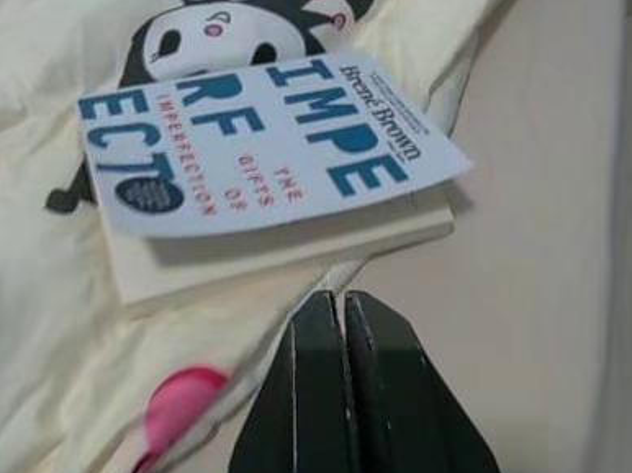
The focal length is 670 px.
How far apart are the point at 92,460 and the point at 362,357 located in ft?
0.830

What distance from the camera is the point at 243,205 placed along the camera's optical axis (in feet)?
1.131

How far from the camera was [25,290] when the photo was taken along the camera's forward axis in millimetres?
335

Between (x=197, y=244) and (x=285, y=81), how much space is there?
12.7 centimetres

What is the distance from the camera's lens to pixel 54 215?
360mm

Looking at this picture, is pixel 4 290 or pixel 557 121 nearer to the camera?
pixel 4 290

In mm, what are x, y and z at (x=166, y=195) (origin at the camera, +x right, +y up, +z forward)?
(-77, 21, 341)

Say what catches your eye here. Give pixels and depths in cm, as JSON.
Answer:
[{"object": "mattress", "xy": [532, 166], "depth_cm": 44.1}]

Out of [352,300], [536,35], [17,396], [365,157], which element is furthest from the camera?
[536,35]

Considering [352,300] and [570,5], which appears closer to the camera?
[352,300]

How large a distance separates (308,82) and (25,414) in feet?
0.819

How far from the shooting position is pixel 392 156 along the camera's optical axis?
1.239 ft

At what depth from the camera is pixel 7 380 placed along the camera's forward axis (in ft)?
1.021

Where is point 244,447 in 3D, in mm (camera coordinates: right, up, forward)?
(-8, -24, 78)

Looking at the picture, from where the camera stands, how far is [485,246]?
16.24 inches

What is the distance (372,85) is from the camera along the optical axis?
424 mm

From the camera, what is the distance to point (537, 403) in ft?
1.212

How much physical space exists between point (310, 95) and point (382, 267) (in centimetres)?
11.4
